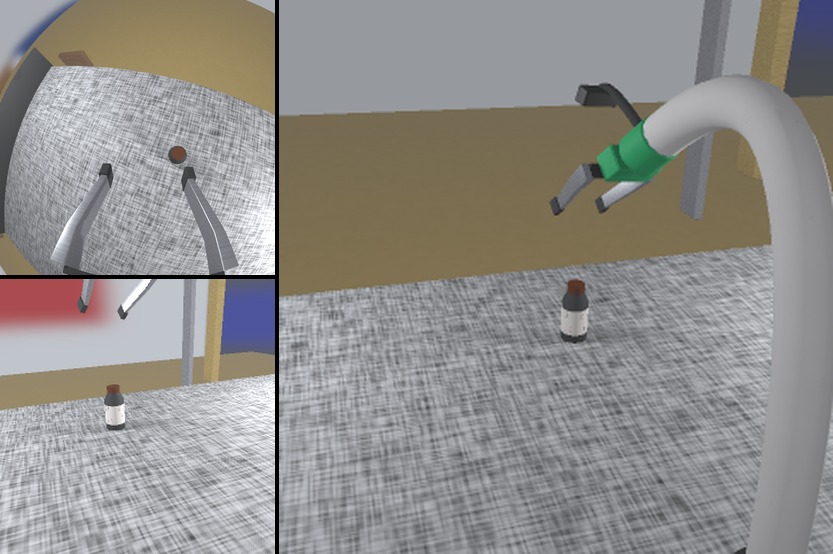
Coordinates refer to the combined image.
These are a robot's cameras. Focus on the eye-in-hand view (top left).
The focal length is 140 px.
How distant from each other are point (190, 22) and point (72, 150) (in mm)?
2157

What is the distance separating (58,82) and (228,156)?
2.664 feet

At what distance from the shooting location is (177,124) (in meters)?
0.414

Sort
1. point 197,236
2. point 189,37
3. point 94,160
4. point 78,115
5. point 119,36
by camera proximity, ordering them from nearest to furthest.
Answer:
point 197,236 < point 94,160 < point 78,115 < point 189,37 < point 119,36

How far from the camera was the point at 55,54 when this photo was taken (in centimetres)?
187.8

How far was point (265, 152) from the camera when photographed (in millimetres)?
317

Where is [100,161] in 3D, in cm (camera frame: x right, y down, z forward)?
(-12.4, 7.7, 44.3)

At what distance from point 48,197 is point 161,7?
9.447ft

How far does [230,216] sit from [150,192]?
0.867 ft

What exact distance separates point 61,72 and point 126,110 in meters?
0.494

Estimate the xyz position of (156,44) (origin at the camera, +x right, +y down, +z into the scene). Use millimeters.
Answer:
(195, -1107, 1376)

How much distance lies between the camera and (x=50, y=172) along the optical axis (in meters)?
0.484

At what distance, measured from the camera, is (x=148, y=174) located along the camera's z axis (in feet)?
1.304

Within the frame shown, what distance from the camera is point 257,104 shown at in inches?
37.19

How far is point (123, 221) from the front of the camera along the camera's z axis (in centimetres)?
37.7

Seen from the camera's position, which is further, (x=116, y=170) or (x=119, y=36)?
(x=119, y=36)

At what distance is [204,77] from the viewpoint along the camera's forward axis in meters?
1.130

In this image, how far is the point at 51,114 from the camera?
1.833 ft

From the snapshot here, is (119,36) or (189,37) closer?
(189,37)

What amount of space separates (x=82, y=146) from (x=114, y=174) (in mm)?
159

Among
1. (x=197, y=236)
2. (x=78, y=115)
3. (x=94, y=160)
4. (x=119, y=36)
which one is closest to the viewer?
(x=197, y=236)

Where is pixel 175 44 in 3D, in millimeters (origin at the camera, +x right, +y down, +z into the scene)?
(413, -1094, 1320)

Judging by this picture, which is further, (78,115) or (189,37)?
(189,37)
